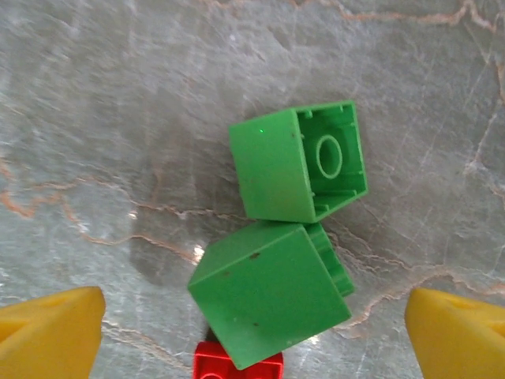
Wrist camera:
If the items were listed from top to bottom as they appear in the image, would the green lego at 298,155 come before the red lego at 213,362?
Yes.
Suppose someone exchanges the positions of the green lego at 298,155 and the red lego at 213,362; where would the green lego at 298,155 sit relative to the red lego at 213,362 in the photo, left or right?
Left.
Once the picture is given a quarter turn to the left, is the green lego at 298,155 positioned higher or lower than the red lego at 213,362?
Higher.
